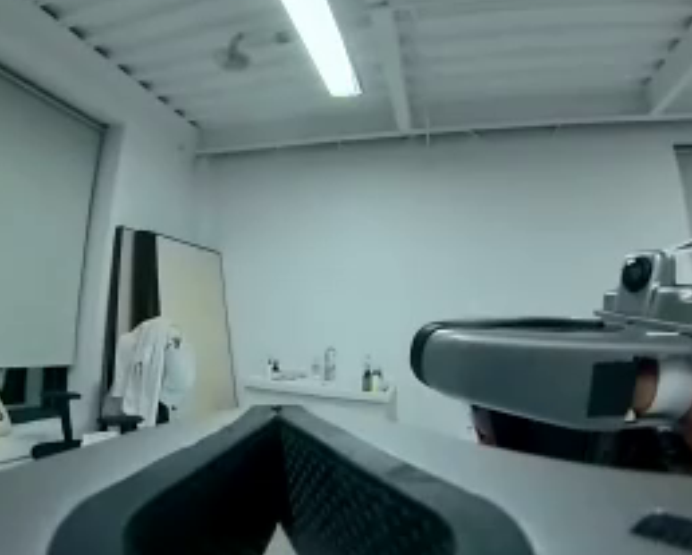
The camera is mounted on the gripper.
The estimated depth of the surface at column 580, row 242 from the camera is 3.01m.
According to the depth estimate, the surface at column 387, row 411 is 2.82m from the camera.
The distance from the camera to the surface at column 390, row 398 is 2.89m.
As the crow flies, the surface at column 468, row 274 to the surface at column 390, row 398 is 1.10m.
